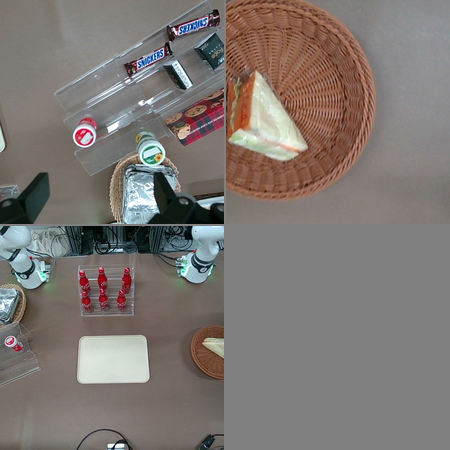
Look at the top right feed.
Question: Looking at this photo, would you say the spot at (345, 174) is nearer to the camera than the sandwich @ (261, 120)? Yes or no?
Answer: No

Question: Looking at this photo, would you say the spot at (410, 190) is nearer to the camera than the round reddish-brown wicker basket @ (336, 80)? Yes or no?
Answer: No

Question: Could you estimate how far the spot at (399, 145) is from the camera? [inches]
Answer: About 20.5 in

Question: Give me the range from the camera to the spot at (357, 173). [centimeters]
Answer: About 52.5 cm

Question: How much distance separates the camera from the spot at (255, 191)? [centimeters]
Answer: About 45.5 cm

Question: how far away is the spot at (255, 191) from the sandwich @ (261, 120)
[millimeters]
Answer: About 143 mm

